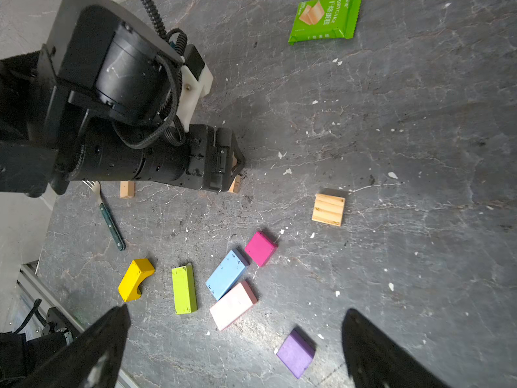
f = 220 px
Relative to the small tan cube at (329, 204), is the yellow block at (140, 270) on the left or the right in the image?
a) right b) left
b)
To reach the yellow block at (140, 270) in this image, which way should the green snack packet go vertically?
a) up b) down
b)
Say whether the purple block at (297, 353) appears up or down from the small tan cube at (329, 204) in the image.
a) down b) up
a)
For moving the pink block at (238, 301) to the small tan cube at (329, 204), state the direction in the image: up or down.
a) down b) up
b)
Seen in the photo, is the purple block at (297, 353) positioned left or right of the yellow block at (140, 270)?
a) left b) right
b)
